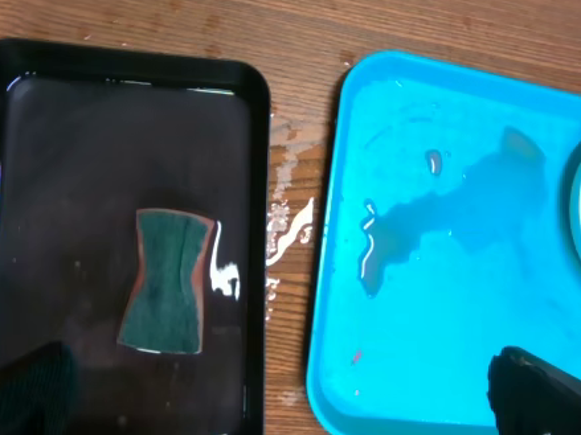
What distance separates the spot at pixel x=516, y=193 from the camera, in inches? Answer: roughly 14.7 inches
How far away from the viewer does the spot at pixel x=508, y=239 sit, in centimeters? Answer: roughly 36.6 centimeters
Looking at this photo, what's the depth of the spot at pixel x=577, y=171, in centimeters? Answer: roughly 38.1 centimeters
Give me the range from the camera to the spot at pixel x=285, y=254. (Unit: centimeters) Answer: roughly 32.5 centimeters
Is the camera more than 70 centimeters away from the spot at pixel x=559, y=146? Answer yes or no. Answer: no
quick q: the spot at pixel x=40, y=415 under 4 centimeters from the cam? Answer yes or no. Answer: no
